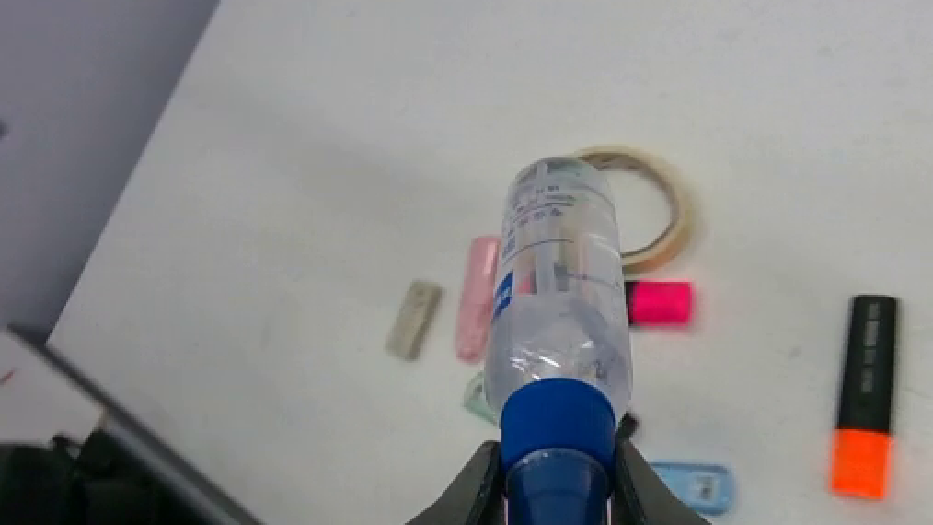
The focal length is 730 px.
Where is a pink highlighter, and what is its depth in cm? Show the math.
Location: (484, 247)
Opposite edges: (467, 362), (485, 236)
Apparent size = √((485 − 467)² + (362 − 236)²) = 127 px
Real size ≈ 8.6 cm
Distance from the camera = focal length × real size ÷ apparent size = 730 × 8.6 ÷ 127 = 49.4 cm
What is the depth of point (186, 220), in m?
0.639
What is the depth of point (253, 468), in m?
0.544
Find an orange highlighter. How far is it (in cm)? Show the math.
Location: (860, 455)
Opposite edges: (856, 497), (879, 297)
Apparent size = √((879 − 856)² + (497 − 297)²) = 201 px
Real size ≈ 10.4 cm
Distance from the camera = focal length × real size ÷ apparent size = 730 × 10.4 ÷ 201 = 37.8 cm
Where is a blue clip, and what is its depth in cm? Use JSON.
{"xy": [705, 487], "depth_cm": 39.1}
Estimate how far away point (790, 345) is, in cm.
40.2
